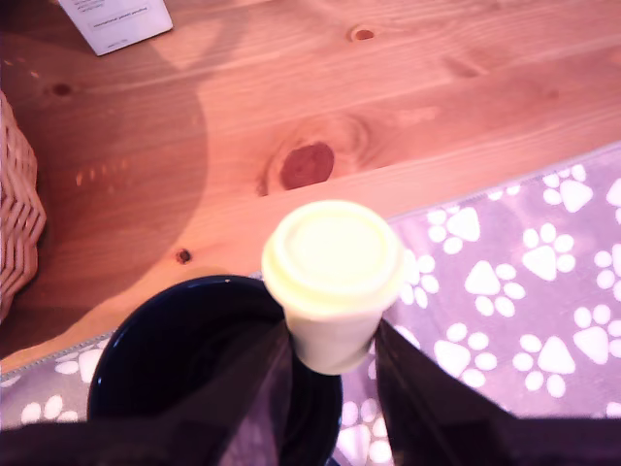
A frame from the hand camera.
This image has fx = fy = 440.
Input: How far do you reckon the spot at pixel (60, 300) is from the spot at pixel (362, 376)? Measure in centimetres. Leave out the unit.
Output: 16.0
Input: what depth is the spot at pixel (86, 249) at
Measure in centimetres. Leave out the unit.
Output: 24.1
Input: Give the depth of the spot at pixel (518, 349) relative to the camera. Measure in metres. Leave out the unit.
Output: 0.224
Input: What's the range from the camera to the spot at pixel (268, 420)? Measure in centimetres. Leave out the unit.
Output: 10.1
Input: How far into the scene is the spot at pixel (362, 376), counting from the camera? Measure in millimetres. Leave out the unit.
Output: 215
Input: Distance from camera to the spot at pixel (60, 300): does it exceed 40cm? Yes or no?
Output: no
